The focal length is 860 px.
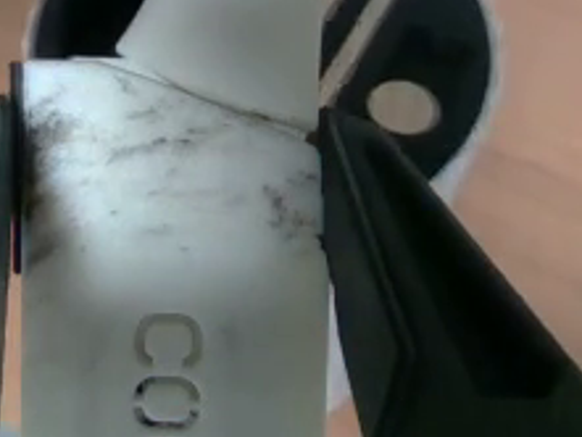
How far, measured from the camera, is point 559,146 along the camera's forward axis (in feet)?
1.710

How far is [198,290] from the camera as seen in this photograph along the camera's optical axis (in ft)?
0.410

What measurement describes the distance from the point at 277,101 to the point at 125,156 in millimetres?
24

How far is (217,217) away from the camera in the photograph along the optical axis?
12.6 centimetres

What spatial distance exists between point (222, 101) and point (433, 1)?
0.612ft

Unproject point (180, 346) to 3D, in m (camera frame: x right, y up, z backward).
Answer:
(-0.016, -0.018, -0.125)

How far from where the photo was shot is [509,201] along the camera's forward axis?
0.500 m

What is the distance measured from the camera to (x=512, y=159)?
514 millimetres

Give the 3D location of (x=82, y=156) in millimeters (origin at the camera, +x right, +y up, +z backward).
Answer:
(-31, 9, -125)

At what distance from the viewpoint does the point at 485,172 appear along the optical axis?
50.5 cm

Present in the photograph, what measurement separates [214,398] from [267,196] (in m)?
0.030

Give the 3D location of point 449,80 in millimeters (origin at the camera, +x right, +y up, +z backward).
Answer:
(48, 44, -286)

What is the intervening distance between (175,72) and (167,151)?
12 millimetres

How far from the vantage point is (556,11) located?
56.9 cm

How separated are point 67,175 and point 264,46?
35 millimetres

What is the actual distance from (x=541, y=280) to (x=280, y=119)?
374mm

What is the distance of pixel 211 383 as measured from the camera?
0.127m

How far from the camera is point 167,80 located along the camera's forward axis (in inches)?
4.96
